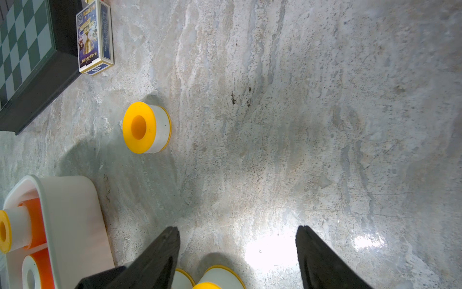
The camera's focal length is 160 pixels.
Am I right that the spool at (146, 127) is wider than 9 centimeters?

No

The spool at (146, 127) — depth?

18.2 centimeters

